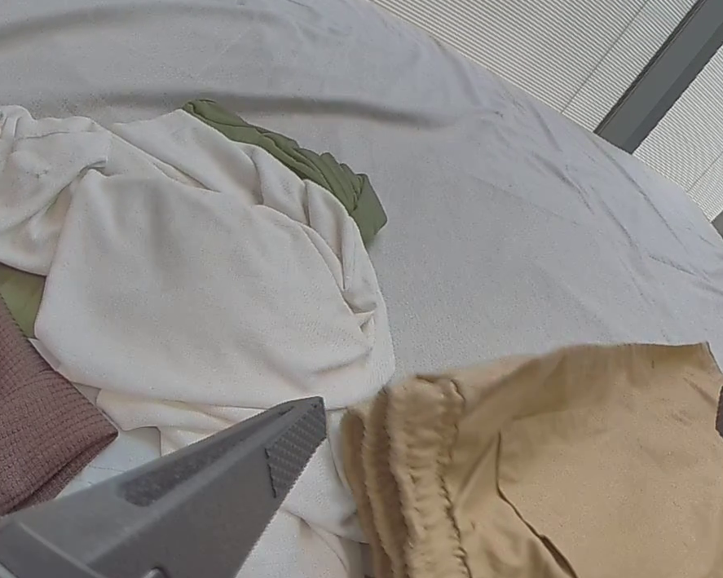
distance the surface at column 613, row 49 to the surface at column 565, row 499: 137.5 cm
larger camera distance the surface at column 466, row 568 or the surface at column 280, row 439: The surface at column 466, row 568
farther object (the surface at column 639, row 137 | the surface at column 565, row 499): The surface at column 639, row 137
extra camera distance the surface at column 613, row 49 compared to the surface at column 706, row 313: 47.7 cm
viewer distance to the surface at column 156, row 417: 16.9 cm
distance from the surface at column 280, row 439 to the surface at column 156, row 417: 10.5 cm
